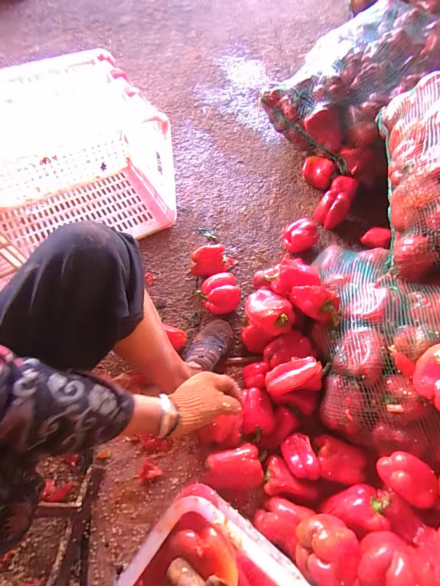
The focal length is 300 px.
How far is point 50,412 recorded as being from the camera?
0.31 metres

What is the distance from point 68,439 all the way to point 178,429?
5.14 inches

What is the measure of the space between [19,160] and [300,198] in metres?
0.81

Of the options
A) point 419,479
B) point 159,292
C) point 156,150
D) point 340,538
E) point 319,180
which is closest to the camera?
point 340,538

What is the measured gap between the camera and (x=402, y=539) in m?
0.53

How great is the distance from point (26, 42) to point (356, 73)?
1.23 m

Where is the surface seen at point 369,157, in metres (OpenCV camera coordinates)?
(0.445, -0.403, 0.900)

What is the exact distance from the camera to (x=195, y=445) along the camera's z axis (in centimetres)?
66.9

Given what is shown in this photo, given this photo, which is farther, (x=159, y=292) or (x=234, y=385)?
(x=159, y=292)

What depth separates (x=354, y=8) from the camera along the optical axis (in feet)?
4.83

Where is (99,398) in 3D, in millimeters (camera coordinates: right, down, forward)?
(-140, 122, 352)

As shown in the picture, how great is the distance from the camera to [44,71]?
0.61 meters

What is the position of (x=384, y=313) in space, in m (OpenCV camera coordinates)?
(0.335, 0.041, 0.615)

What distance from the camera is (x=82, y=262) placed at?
362 millimetres

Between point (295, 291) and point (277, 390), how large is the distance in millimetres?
216

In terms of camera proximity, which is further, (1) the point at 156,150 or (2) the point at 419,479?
(1) the point at 156,150

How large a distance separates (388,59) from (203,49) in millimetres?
696

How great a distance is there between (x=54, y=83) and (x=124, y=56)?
733 mm

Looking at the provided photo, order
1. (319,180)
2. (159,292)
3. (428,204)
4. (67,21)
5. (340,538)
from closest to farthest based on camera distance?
1. (340,538)
2. (428,204)
3. (159,292)
4. (319,180)
5. (67,21)

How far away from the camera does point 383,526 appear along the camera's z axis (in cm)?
53.9

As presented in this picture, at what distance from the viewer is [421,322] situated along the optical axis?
60.5 cm

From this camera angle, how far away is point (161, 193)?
842mm

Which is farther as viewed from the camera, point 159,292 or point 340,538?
point 159,292
